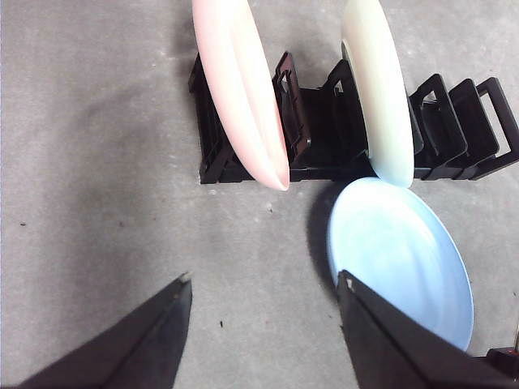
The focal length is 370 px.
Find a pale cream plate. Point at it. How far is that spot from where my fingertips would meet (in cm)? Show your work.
Where the fingertips would meet: pixel (268, 283), depth ≈ 12.3 cm
Pale cream plate: pixel (377, 90), depth ≈ 29.2 cm
Ahead = object depth − fingertip depth = 29.2 − 12.3 = 16.9 cm
Right of the fingertips ≈ 8.7 cm
Down from the fingertips ≈ -11.3 cm
Distance = √(ahead² + right² + down²) = √(16.9² + 8.7² + (-11.3)²) = 22.1 cm
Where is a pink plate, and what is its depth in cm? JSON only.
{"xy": [239, 90], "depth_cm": 23.8}
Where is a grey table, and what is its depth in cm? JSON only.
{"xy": [98, 162], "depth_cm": 33.5}
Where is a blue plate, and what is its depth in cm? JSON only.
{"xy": [405, 252], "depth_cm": 42.9}
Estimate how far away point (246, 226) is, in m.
0.368
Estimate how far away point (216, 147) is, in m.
0.314
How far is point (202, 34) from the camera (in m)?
0.236
